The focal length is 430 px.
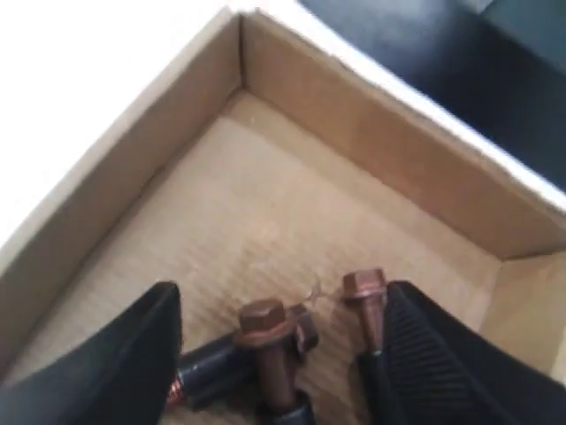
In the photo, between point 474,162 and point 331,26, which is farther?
point 331,26

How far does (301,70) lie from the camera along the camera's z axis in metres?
0.17

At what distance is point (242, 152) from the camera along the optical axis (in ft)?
0.62

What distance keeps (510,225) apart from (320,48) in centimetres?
10.0

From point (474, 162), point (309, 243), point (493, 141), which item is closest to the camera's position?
point (474, 162)

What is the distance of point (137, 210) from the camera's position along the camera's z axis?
0.17 meters

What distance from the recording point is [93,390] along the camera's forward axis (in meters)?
0.07

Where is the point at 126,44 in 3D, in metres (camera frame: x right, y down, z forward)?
(-0.070, -0.066, 0.194)

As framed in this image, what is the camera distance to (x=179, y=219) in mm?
176

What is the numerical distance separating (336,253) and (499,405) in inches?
4.64

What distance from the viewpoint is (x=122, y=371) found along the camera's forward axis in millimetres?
80

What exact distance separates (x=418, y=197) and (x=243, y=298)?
0.09 m

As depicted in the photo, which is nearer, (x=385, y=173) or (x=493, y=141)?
(x=385, y=173)

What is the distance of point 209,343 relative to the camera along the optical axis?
154mm

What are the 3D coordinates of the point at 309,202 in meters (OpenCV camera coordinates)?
(0.011, 0.004, 0.188)

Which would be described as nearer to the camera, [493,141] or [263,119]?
[263,119]

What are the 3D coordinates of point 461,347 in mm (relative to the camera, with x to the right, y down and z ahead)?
(34, 29, 84)

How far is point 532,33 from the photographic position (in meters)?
0.67

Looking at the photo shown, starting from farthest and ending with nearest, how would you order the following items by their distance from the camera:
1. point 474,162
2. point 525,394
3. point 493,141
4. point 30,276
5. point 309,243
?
point 493,141, point 309,243, point 474,162, point 30,276, point 525,394

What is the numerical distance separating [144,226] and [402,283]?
4.09 inches

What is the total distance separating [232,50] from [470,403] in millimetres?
144

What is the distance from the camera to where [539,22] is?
0.68 metres

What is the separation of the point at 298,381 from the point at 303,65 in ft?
0.39
